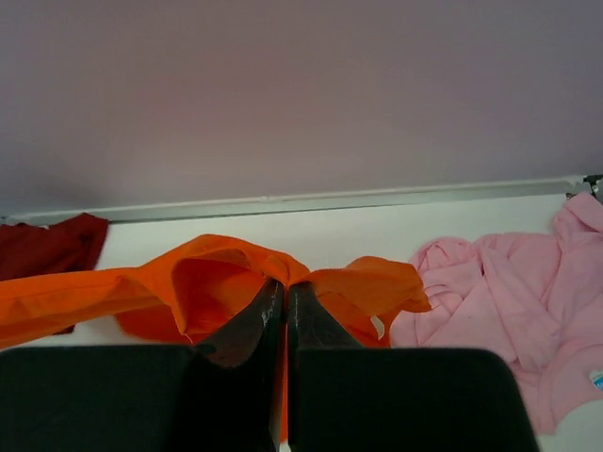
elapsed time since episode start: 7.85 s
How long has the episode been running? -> 7.85 s
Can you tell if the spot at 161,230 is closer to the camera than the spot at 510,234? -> No
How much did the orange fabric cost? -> I can't tell what the orange fabric cost from a photo.
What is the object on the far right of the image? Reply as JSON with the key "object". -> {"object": "crumpled pink cloth"}
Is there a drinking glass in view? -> No, there's no drinking glass in view.
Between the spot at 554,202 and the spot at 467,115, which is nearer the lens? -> spot at 467,115
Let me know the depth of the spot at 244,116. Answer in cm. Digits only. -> 49.1
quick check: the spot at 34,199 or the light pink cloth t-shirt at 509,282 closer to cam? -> light pink cloth t-shirt at 509,282
